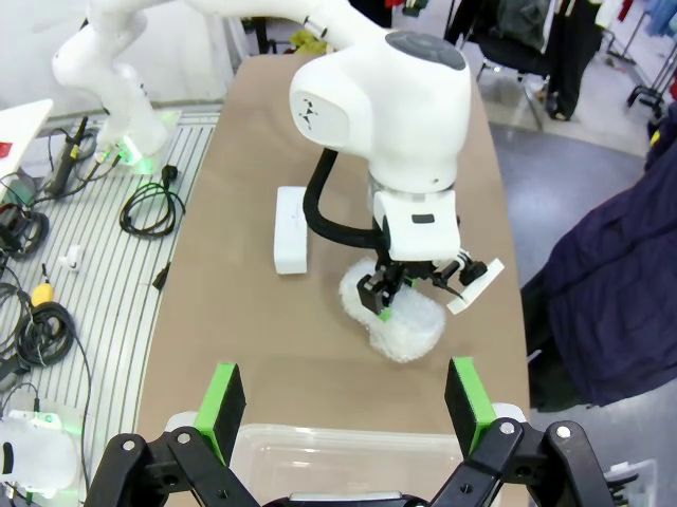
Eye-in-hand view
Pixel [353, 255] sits 631 millimetres from the camera.
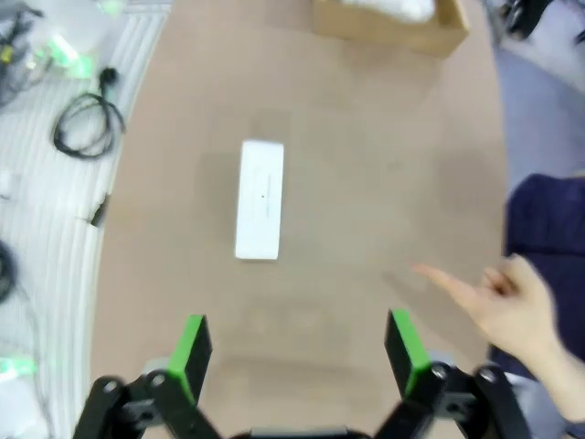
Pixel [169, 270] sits 411 millimetres from the camera.
